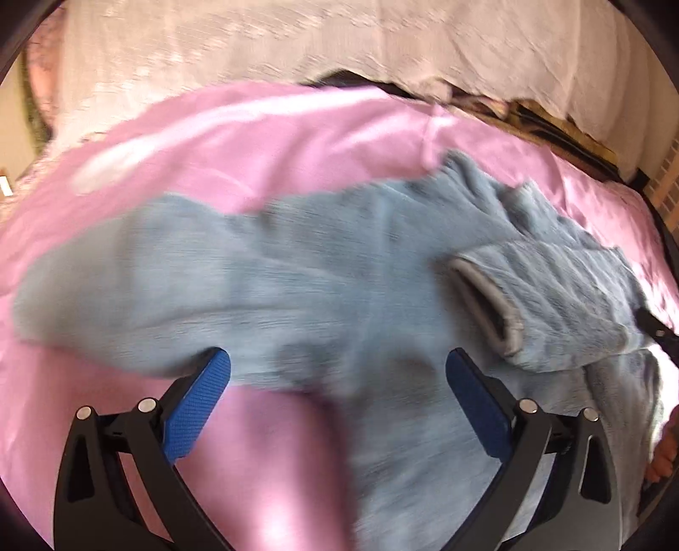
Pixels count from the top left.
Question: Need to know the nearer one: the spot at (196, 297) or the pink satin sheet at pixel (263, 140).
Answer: spot at (196, 297)

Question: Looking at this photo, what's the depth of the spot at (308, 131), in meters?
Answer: 0.300

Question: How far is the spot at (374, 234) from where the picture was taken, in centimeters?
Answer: 16.2

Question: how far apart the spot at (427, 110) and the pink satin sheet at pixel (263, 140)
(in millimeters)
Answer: 277

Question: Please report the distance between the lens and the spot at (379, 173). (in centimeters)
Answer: 25.6

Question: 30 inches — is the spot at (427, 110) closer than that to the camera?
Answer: Yes

